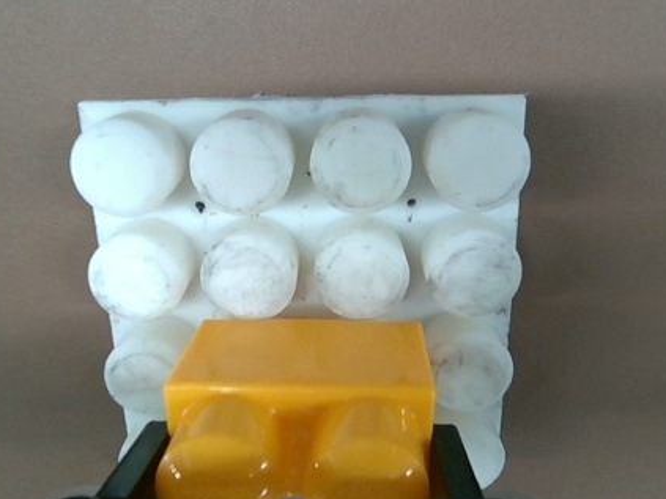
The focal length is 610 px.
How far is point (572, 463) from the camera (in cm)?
22.2
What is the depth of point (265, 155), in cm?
15.9
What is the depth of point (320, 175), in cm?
15.9
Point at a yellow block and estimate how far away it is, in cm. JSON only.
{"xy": [301, 428], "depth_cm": 14.4}
